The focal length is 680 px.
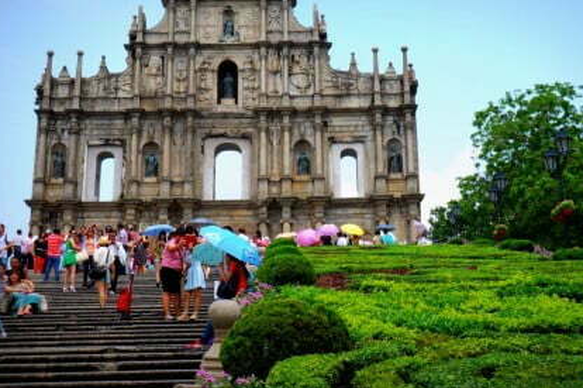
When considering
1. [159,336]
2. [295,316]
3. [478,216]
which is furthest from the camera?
[478,216]

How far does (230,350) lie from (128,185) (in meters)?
31.3

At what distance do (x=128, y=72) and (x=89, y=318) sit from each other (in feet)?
93.6

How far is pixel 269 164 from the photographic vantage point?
38404mm

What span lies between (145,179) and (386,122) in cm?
1387

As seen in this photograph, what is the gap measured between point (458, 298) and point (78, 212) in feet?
96.8

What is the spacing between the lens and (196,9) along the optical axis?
4058 cm

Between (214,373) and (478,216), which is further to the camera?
(478,216)

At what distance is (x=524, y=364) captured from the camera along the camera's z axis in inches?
263

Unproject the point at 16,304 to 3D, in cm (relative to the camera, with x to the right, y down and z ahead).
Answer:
(-562, 223, 1443)

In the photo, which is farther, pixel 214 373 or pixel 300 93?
pixel 300 93

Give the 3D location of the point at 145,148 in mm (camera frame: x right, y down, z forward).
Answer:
(-8218, -2575, 39019)

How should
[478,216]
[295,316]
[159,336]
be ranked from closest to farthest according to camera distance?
[295,316] < [159,336] < [478,216]

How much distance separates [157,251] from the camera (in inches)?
1112

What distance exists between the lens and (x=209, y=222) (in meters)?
25.0

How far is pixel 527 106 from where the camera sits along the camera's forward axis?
33899mm

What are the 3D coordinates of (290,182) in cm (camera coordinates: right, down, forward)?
(-3, -64, 3790)

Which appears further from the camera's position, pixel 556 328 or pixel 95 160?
pixel 95 160

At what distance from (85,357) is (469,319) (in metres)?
5.62

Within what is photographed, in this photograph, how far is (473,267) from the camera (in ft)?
57.9

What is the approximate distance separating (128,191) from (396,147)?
14969mm

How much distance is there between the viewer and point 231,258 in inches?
474

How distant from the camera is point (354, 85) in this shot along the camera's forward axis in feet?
130
